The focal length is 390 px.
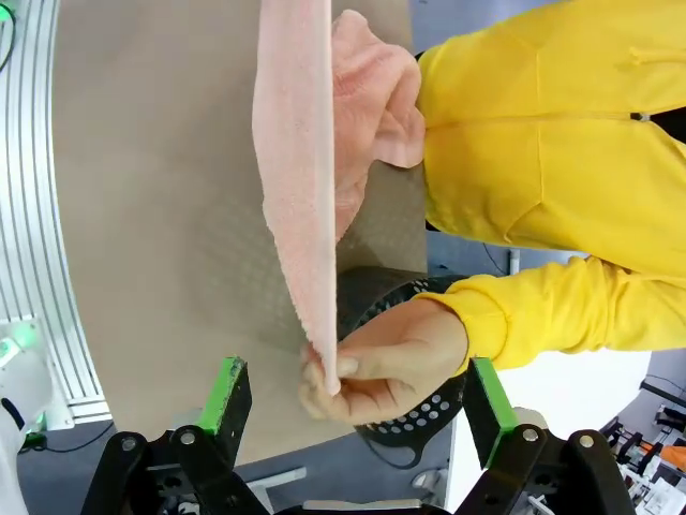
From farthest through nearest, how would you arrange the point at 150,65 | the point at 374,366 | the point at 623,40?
the point at 150,65, the point at 623,40, the point at 374,366

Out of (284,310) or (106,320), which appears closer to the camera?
(106,320)

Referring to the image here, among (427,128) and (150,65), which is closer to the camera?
(150,65)

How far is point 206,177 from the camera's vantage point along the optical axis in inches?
20.92

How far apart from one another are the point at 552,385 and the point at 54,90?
1.305 m

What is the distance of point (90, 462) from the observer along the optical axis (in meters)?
1.348

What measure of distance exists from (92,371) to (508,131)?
0.830 meters

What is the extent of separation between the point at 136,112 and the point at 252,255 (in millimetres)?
280

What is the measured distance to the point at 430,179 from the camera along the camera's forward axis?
668 mm

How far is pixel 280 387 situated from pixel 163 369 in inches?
7.89

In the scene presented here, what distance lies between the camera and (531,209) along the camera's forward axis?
1.593 ft

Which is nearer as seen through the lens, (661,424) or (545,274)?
(545,274)

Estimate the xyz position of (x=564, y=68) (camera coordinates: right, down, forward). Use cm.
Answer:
(27.0, -24.1, 38.3)

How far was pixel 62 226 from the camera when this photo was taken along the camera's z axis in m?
0.457

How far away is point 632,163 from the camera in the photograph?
336 mm

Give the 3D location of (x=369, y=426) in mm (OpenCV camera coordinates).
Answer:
(34, 222, 502)

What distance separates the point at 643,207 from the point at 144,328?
2.251 feet

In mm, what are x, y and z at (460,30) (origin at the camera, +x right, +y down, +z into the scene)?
(574, -1159, 1634)

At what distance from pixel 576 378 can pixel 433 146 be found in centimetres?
87.6

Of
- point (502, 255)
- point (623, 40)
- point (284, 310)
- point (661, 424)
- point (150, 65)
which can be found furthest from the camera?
point (661, 424)

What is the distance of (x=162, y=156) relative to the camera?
500 mm

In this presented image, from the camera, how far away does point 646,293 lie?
1.203ft

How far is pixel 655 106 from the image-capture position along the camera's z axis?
0.972ft
